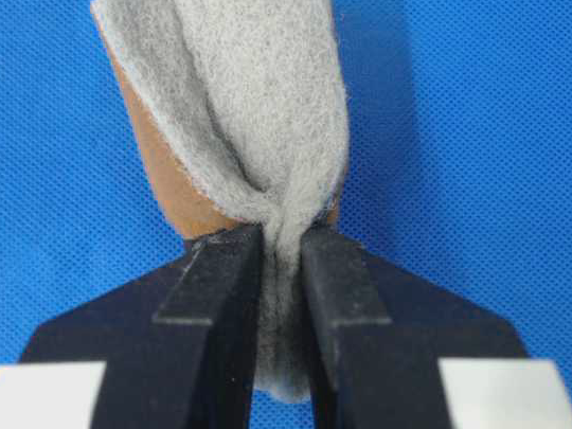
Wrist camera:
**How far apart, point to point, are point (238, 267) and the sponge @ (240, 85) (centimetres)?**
6.0 cm

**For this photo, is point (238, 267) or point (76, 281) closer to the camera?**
Point (238, 267)

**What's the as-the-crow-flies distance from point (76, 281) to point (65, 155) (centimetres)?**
3.2 cm

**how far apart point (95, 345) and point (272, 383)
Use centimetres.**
8.4 cm

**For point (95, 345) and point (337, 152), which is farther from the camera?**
Point (337, 152)

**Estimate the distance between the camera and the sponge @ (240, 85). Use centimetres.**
15.7 cm

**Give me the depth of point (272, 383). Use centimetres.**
15.5 cm

